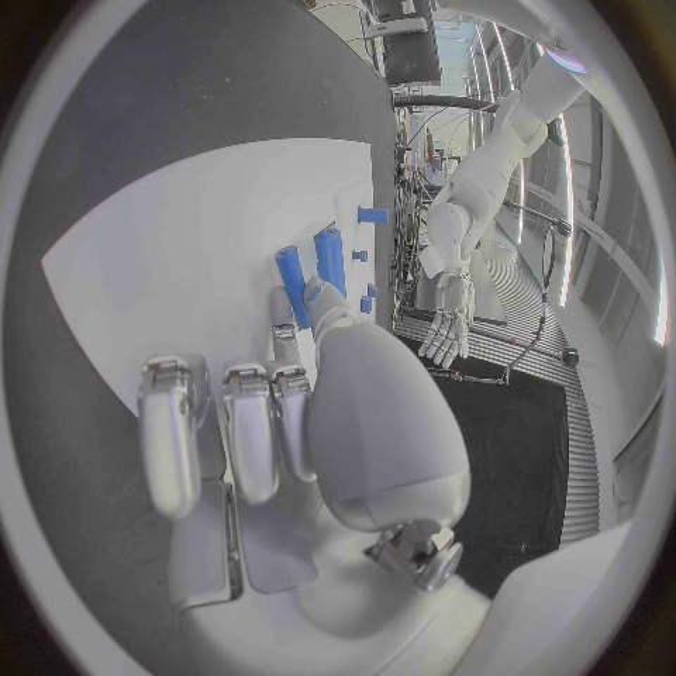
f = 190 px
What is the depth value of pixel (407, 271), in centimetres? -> Around 77.9cm
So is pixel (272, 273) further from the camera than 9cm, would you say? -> Yes
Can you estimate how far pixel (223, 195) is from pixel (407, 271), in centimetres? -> Around 81.1cm
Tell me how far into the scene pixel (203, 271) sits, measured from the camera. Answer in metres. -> Around 0.089m
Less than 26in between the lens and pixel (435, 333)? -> Yes
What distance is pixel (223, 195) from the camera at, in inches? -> Around 3.5in
